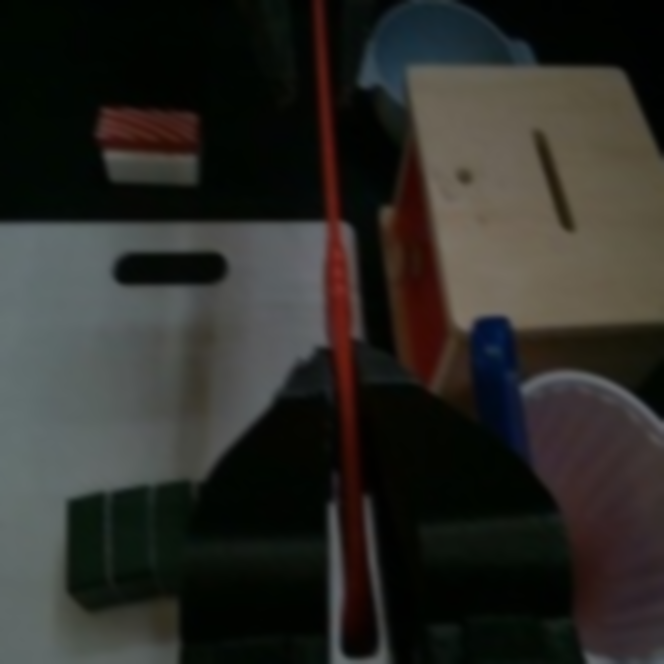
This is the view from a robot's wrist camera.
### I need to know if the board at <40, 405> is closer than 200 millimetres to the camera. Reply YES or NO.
NO.

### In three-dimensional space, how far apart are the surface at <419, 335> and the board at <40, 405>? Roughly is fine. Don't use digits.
Two hundred forty-two millimetres.

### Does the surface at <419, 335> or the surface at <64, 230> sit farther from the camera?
The surface at <64, 230>.

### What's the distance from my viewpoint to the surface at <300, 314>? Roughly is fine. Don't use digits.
Three hundred ninety-three millimetres.

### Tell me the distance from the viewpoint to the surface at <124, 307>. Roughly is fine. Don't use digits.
Three hundred seventy-eight millimetres.

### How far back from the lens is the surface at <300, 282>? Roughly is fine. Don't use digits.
Four hundred four millimetres.

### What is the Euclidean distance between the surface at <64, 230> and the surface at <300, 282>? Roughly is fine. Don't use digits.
One hundred seventy-seven millimetres.

